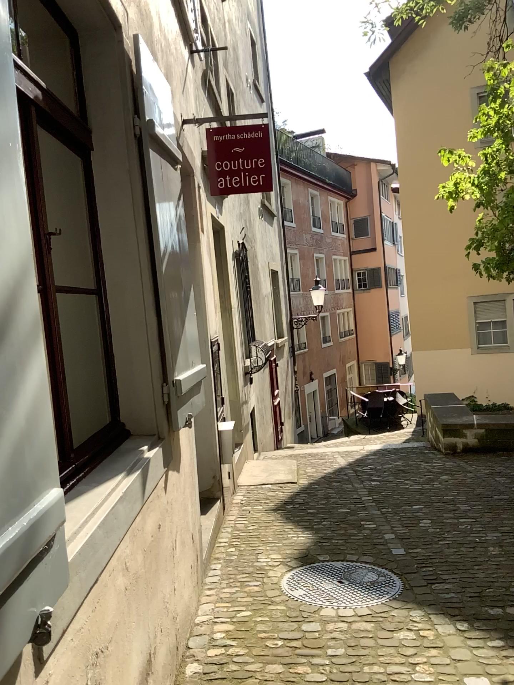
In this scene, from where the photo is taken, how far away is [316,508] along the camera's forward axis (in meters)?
4.85

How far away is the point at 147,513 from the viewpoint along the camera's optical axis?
2123 millimetres

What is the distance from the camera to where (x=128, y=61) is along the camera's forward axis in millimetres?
2467

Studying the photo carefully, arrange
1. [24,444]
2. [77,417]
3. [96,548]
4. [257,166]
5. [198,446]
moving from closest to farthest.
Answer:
[24,444] < [96,548] < [77,417] < [257,166] < [198,446]

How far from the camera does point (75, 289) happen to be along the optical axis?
2568mm

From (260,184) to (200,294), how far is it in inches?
42.1

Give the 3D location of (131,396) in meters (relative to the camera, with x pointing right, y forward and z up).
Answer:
(-0.55, 2.49, -0.24)

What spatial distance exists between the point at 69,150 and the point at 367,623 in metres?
2.59

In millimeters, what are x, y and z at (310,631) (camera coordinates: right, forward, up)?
(255, 2764, -1413)

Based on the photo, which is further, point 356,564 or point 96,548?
point 356,564

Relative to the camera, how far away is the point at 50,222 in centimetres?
251

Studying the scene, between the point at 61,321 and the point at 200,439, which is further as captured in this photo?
the point at 200,439

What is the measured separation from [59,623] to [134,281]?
4.97 ft

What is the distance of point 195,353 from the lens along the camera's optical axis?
462 centimetres

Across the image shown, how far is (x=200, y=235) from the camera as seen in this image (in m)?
4.66

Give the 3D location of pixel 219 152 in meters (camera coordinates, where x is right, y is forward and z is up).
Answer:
(-0.27, 4.02, 1.33)

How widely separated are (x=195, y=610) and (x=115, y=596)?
1.53 m

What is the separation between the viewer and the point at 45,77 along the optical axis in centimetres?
245

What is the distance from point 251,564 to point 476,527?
1.73 metres

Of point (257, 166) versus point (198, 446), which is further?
point (198, 446)

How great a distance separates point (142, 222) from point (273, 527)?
110 inches

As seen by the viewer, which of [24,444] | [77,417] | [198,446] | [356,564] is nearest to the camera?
[24,444]

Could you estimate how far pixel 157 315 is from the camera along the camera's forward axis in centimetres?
255
